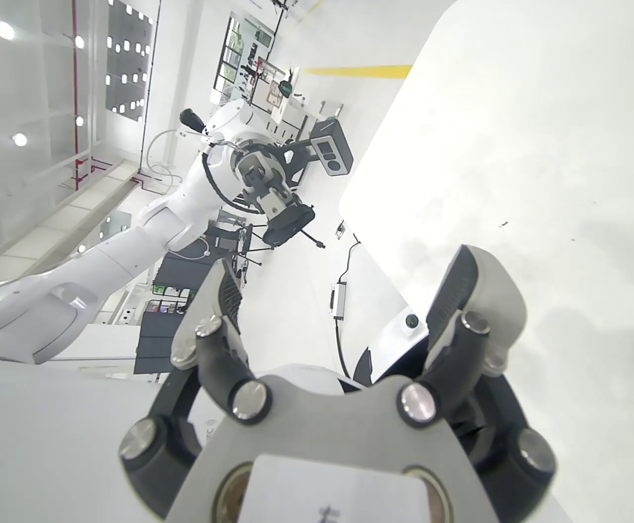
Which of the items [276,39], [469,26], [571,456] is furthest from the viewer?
[276,39]

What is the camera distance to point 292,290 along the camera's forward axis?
254.1cm

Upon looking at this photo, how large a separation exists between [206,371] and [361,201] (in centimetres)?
61.5

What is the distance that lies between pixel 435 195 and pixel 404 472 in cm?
45.9

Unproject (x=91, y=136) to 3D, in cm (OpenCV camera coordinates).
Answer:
(-614.0, -270.0, 552.5)

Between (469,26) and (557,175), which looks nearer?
(557,175)

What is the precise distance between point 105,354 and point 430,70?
6.291 metres

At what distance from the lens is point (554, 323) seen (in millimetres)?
261

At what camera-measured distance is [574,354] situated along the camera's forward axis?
242 mm

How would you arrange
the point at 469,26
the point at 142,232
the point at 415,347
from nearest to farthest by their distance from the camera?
1. the point at 142,232
2. the point at 469,26
3. the point at 415,347

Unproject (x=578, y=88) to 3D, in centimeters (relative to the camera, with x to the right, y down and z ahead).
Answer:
(32.3, -20.7, 29.2)

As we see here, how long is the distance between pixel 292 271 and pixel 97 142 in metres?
7.129

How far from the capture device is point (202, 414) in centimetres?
31.2

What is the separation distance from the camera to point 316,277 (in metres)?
2.155

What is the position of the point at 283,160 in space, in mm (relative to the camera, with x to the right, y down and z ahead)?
(-79, -124, 325)

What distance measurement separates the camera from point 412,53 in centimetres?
170.0

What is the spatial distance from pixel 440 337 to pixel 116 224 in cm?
797.0

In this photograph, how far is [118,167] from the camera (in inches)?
237.23

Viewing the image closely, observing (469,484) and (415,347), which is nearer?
(469,484)

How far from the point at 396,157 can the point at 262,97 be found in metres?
2.974

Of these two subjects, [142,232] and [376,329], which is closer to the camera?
[142,232]

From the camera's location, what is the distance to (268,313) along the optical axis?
303.7 centimetres

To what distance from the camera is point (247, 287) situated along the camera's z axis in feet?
14.161
